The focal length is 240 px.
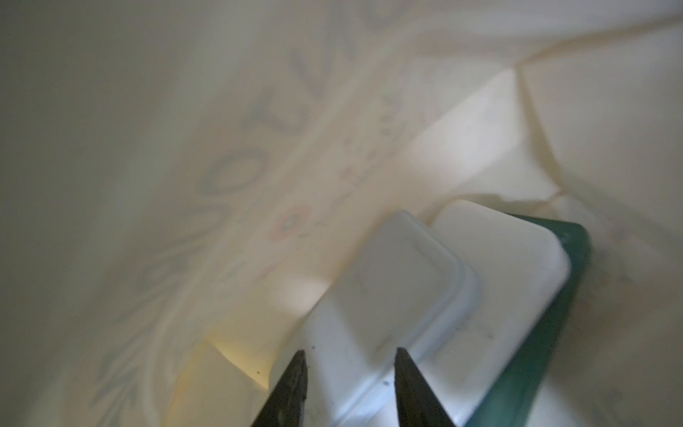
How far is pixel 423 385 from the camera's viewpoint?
2.88 inches

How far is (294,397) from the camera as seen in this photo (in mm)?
72
